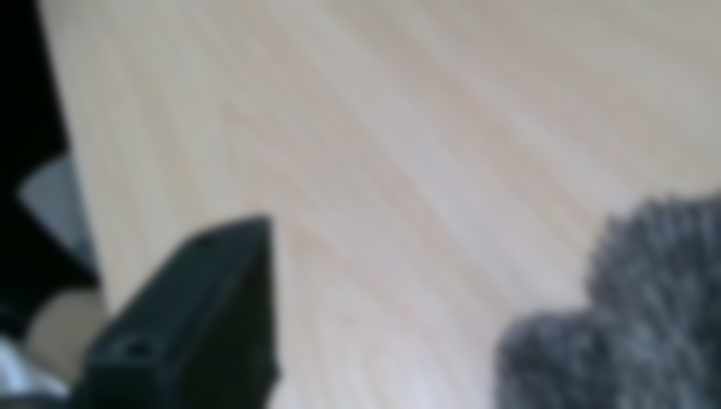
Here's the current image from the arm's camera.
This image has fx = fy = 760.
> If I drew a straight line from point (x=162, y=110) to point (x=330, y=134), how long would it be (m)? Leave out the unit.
0.101
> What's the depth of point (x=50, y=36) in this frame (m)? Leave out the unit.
0.437
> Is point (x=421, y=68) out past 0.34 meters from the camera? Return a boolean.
false
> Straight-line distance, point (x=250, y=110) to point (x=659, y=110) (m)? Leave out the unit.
0.152
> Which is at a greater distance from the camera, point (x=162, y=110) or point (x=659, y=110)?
point (x=162, y=110)
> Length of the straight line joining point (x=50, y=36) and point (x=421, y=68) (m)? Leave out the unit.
0.277
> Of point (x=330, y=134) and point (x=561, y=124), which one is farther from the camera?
point (x=330, y=134)
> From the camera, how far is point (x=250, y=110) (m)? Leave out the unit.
0.283
